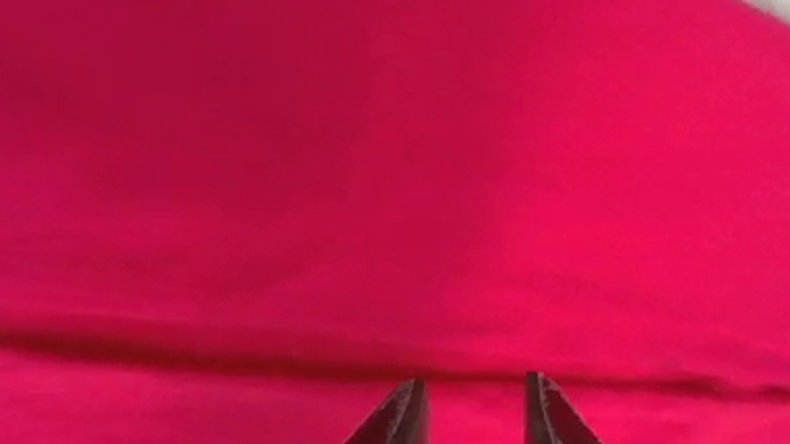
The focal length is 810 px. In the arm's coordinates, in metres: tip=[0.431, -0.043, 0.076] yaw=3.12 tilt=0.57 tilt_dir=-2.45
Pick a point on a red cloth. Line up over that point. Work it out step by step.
Red cloth: pixel (429, 147)
Going straight down, the gripper lands at: (367, 261)
Error right in the image ≈ 0.016 m
Error up in the image ≈ 0.026 m
Image right, in the arm's axes = (cos(yaw), sin(yaw)) = (cos(3.12), sin(3.12)) = (-1.000, 0.022)
Image up, in the arm's axes = (-sin(yaw), cos(yaw)) = (-0.022, -1.000)
Move = error right × image right + error up × image up = 0.016 × (-1.000, 0.022) + 0.026 × (-0.022, -1.000) = (-0.017, -0.026) m
Goal = tip + move = (0.431, -0.043) + (-0.017, -0.026) = (0.414, -0.069) m
Distance to move = √((-0.017)² + (-0.026)²) = 0.031 m
Lined up before moving (within 0.02 m)? 0.031 ≥ 0.02, so no
